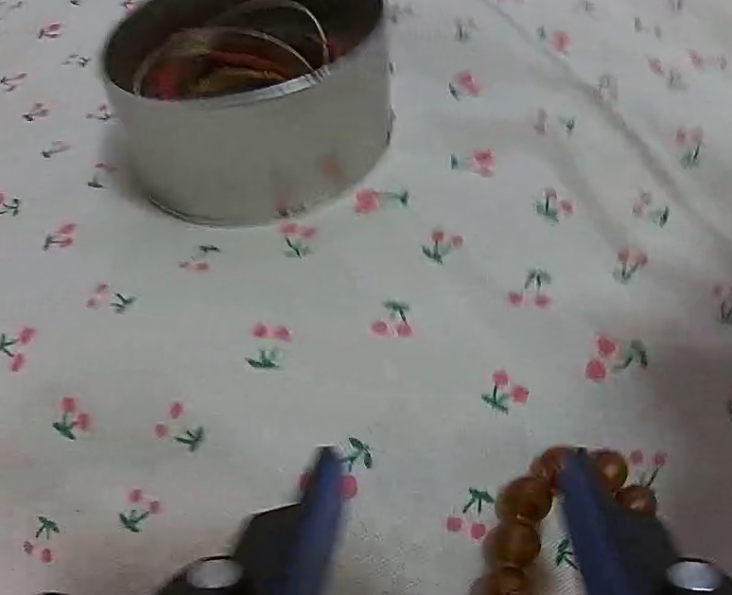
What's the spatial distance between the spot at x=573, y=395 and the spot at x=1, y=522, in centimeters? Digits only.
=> 16.3
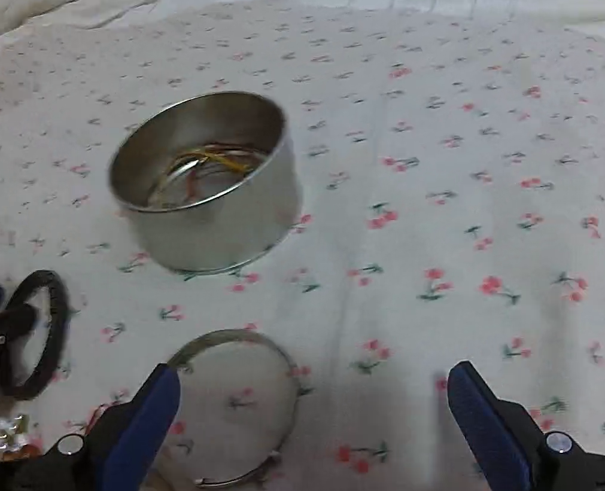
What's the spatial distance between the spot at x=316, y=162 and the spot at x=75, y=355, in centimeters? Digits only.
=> 17.3
